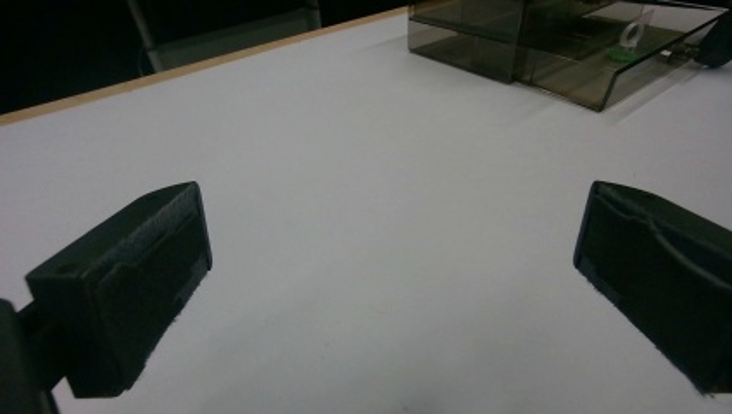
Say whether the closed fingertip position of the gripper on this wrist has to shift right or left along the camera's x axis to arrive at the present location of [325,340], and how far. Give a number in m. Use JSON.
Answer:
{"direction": "left", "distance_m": 0.027}

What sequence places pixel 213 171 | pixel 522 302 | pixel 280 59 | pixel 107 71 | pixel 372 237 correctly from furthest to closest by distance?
pixel 107 71, pixel 280 59, pixel 213 171, pixel 372 237, pixel 522 302

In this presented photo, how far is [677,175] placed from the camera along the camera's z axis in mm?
224

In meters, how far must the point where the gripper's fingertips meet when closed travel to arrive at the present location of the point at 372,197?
0.114

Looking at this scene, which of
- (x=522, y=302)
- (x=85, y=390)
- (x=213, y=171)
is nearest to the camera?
(x=85, y=390)

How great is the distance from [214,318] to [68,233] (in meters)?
0.121

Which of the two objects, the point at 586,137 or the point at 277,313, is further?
the point at 586,137

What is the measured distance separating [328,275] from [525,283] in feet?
0.298

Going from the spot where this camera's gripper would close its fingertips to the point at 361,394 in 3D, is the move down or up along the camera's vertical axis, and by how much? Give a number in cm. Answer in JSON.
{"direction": "down", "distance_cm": 6.6}

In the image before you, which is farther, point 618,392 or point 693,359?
point 618,392

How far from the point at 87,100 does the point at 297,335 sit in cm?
36.7

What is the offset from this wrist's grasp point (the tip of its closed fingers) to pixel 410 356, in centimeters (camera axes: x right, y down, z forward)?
(0.7, 5.6, 3.5)

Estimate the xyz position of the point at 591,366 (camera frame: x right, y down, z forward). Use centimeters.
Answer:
(8.4, 5.9, 13.9)

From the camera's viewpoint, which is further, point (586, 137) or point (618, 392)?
point (586, 137)

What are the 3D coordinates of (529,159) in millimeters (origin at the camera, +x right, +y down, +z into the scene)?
(107, -32, 246)

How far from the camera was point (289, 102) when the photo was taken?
0.338m

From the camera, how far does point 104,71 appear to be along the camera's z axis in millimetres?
1017

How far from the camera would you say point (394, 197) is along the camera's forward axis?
0.223 m

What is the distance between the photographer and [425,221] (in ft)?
0.675

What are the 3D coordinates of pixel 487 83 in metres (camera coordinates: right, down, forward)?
(0.112, -0.115, 0.346)

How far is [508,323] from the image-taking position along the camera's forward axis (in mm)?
155

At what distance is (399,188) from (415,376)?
0.117 m

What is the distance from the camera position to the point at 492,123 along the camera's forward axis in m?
0.287

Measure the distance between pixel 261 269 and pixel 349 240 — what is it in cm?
4.7

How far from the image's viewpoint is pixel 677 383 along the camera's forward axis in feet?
0.434

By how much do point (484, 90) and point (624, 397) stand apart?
0.268 metres

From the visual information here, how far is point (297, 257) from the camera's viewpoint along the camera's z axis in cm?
19.0
